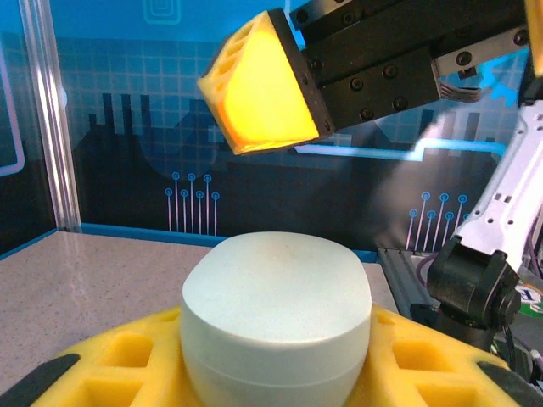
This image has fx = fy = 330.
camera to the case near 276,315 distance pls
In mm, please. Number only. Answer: 56
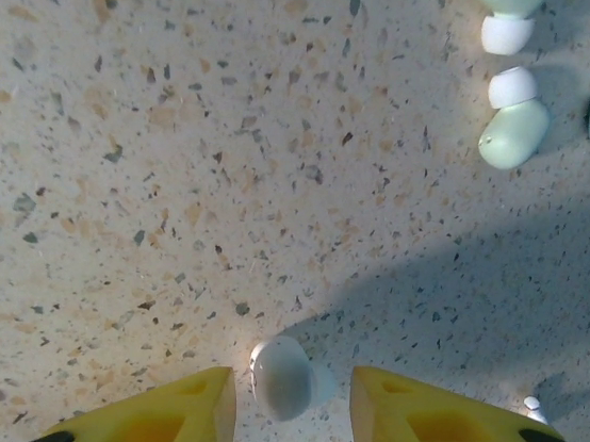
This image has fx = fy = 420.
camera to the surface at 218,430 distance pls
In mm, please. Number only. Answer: 72
